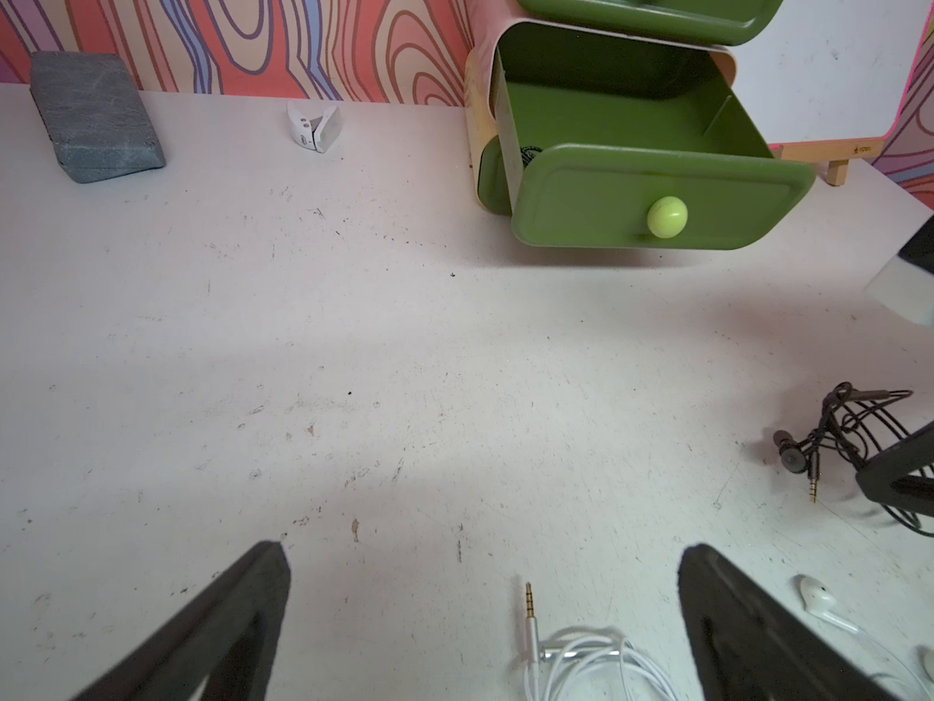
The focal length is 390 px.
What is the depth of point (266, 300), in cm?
28.5
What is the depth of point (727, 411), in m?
0.288
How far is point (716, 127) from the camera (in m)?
0.335
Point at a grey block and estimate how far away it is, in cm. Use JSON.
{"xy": [83, 89], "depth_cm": 34.5}
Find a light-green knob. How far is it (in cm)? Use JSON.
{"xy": [667, 217], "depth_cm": 24.5}
